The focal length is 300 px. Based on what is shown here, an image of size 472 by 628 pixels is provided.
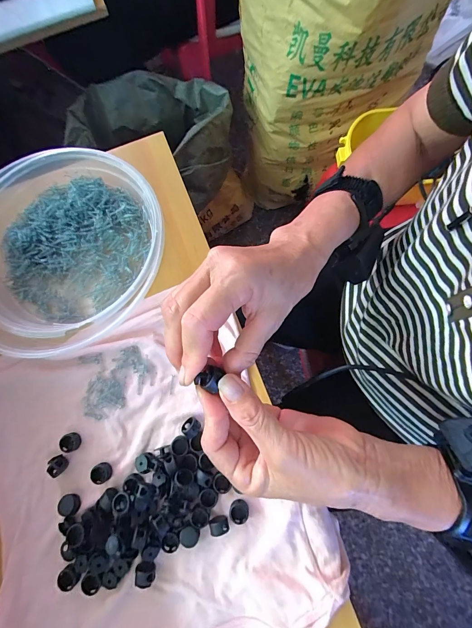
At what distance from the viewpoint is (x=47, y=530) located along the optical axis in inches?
10.67

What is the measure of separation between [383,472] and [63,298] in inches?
13.06

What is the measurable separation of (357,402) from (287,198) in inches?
23.52

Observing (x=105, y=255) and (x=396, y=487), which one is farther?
(x=105, y=255)

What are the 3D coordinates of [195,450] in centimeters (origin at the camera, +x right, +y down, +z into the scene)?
(-3.9, 12.8, 28.3)

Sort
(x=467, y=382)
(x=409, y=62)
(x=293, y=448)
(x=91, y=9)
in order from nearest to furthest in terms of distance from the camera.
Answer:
(x=293, y=448) → (x=467, y=382) → (x=91, y=9) → (x=409, y=62)

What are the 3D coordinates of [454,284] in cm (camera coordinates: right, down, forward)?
(16.8, -2.3, 23.8)

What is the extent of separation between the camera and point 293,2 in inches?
17.83

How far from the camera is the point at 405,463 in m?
0.221

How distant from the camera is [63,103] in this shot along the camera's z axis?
0.704m

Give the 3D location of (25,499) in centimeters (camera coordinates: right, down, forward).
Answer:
(-19.7, 17.3, 27.7)

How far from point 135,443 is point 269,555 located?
15.4cm

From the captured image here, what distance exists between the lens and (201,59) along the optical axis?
0.742 metres

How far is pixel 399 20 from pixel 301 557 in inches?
27.81

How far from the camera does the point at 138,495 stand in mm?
258

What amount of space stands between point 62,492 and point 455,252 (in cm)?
39.2

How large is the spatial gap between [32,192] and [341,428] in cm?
40.1

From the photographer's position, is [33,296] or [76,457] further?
[33,296]

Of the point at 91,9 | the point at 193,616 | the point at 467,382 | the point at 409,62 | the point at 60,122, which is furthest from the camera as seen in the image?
the point at 60,122

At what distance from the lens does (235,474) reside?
207 mm

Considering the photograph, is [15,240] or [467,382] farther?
[15,240]

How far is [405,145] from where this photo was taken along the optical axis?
0.280 metres

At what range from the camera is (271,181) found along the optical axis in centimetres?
81.5
